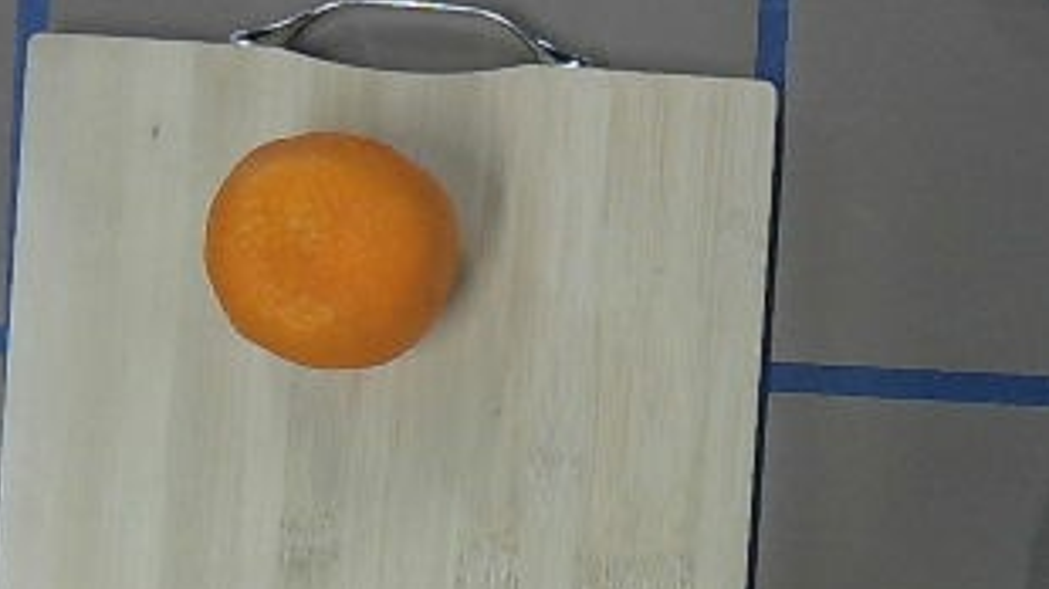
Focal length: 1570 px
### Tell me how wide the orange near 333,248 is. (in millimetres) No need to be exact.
74

